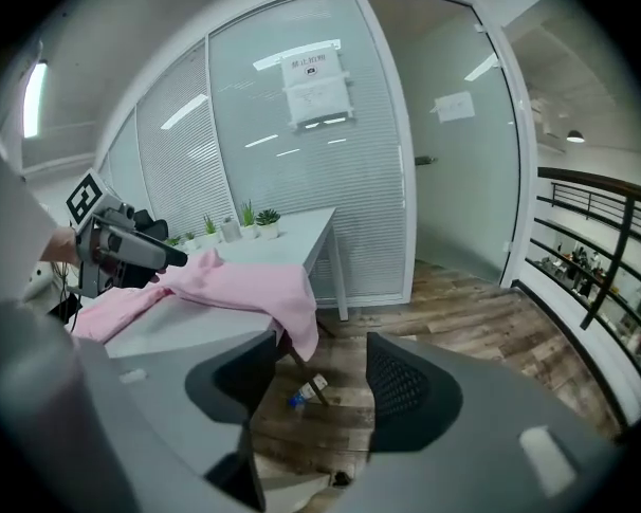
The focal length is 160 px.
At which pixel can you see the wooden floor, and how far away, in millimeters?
[344,391], 647 millimeters

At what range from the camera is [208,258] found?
1.084ft

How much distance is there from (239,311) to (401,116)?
1046 mm

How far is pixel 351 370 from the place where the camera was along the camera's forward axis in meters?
0.745

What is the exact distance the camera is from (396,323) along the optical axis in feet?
3.171

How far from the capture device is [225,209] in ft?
3.345

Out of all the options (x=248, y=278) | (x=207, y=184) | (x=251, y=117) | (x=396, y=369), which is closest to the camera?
(x=396, y=369)

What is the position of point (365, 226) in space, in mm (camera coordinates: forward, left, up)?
(930, -269, 178)

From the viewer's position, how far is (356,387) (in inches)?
25.70

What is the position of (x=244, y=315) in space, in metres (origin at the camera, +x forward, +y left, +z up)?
(0.167, 0.086, -0.068)

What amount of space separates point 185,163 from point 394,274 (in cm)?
174.8

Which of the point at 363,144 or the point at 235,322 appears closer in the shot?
the point at 235,322

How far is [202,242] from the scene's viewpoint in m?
0.708

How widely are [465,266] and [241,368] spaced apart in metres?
1.737

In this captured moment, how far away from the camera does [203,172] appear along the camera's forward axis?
922mm

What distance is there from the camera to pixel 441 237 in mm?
1279

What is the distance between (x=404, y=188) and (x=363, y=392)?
1080mm

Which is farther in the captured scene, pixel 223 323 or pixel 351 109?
pixel 351 109
